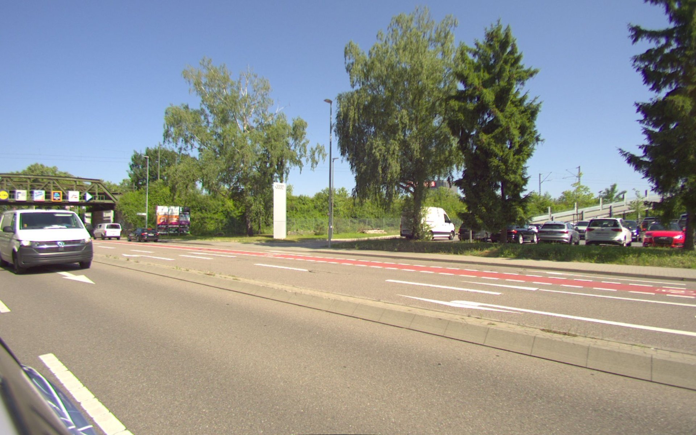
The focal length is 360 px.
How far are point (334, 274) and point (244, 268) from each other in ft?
10.7

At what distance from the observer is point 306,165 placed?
1560 inches

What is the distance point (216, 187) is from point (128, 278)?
92.2 feet

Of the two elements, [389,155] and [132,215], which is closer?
[389,155]

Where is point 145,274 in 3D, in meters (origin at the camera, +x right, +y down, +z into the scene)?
(-5.62, 1.62, 10.29)

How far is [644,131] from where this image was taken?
54.4 feet

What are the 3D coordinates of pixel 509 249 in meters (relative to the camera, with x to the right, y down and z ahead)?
(8.65, 1.68, 18.75)

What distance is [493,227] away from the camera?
62.3 feet

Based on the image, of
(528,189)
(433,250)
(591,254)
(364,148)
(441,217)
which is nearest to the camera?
(591,254)

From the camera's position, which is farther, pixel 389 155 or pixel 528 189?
pixel 389 155

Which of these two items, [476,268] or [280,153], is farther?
[280,153]

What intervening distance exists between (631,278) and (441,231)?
16481 millimetres

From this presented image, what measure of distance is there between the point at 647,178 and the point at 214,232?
137ft

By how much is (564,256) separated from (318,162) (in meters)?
26.8

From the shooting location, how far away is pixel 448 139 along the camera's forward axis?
65.6 feet

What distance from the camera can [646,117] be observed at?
1598 centimetres

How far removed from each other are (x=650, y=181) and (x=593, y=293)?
1140 cm

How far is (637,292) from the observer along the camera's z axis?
27.6ft

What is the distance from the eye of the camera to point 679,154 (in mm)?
14261

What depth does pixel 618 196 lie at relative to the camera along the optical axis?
7395 centimetres

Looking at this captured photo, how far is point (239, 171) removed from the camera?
39564 mm

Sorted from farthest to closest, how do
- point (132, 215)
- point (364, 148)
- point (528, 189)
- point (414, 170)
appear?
1. point (132, 215)
2. point (364, 148)
3. point (414, 170)
4. point (528, 189)

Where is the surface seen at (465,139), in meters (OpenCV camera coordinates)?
(6.67, -4.09, 19.67)
